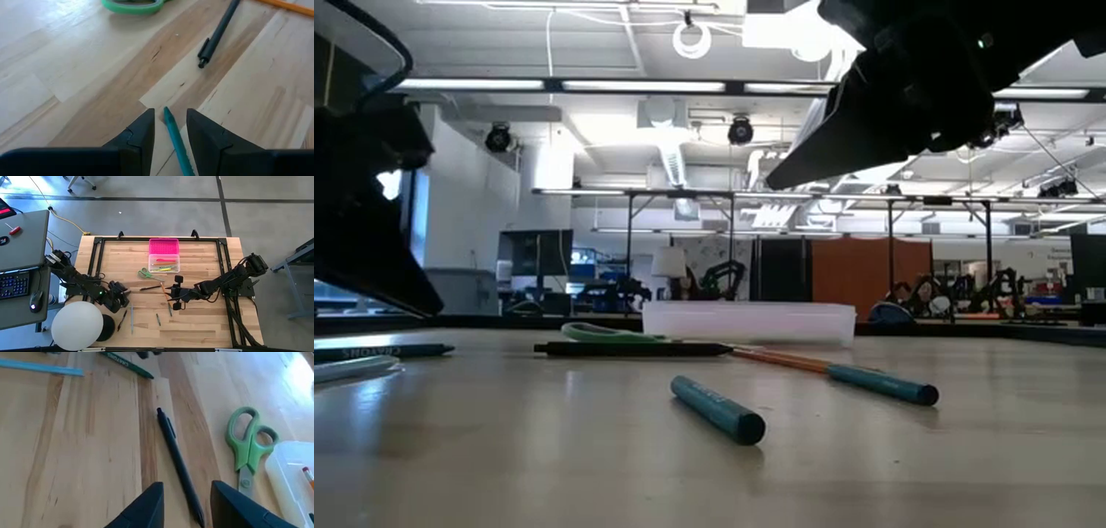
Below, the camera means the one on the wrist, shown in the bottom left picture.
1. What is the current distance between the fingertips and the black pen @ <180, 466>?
14.9 cm from the fingertips.
